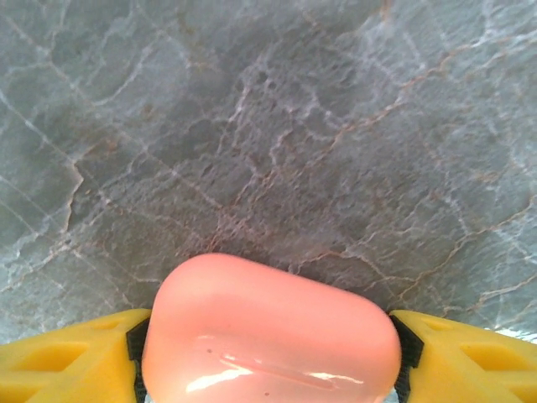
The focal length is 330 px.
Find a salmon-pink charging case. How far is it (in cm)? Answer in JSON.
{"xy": [243, 331], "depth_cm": 7.2}
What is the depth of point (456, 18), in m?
0.064
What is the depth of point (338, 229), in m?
0.081
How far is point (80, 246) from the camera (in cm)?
8.5
